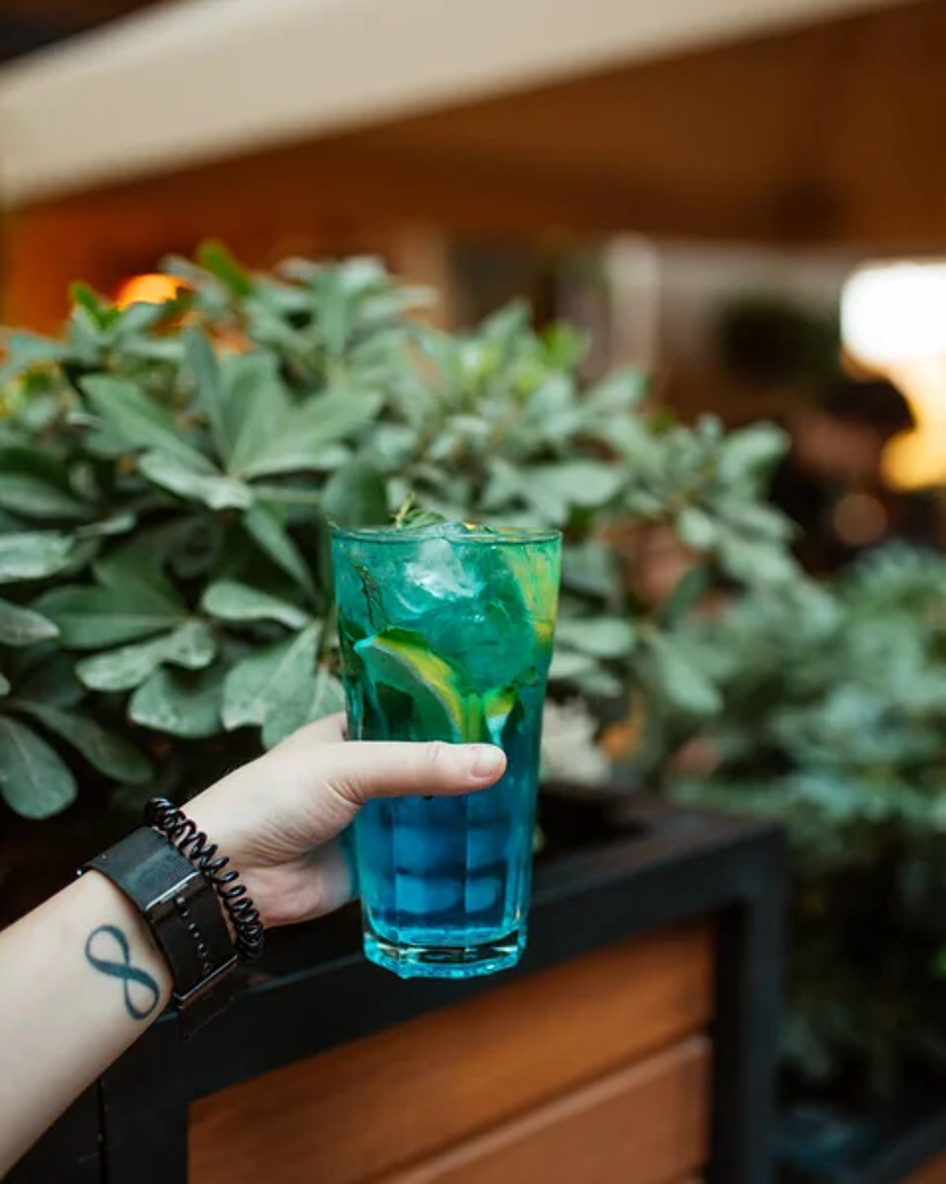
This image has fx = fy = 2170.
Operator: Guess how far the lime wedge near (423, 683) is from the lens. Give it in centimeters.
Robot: around 73.5 centimeters
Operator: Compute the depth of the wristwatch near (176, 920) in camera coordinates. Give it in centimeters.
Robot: around 72.5 centimeters
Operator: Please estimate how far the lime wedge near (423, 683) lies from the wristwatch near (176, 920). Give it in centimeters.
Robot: around 11.4 centimeters
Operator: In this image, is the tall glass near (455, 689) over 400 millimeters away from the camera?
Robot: yes
